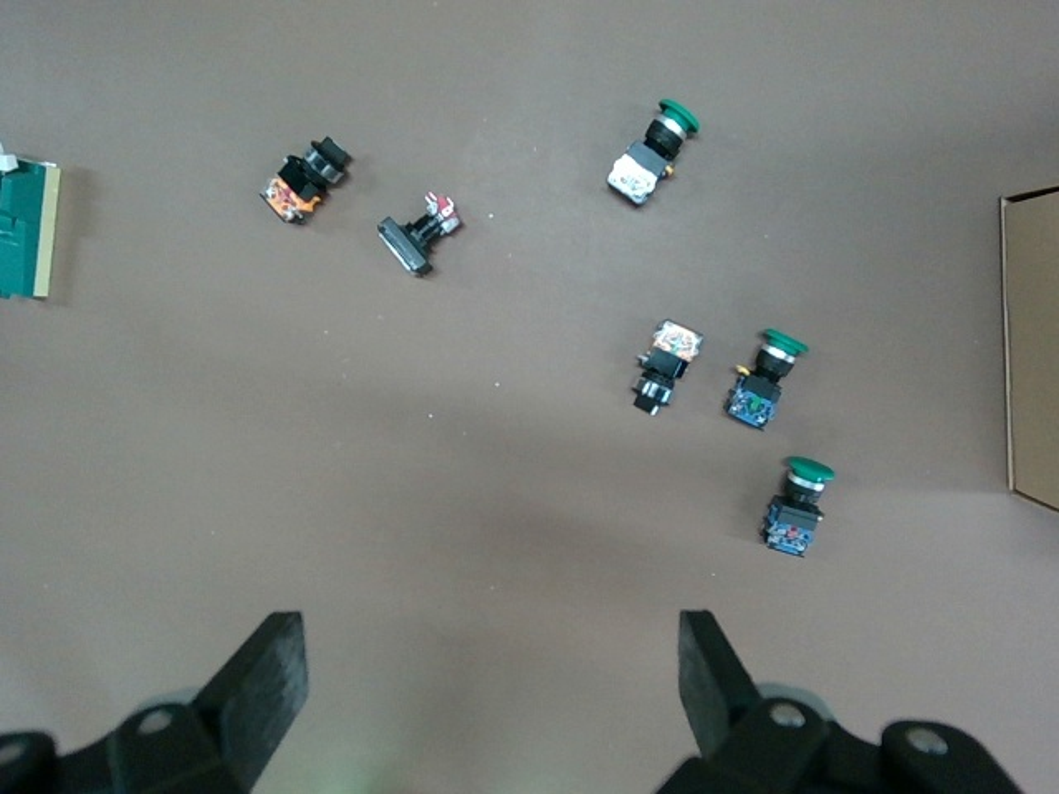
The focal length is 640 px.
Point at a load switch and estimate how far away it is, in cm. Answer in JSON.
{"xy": [32, 230], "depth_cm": 57.8}
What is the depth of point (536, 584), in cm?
59.5
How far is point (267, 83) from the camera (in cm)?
55.7
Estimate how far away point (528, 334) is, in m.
0.564
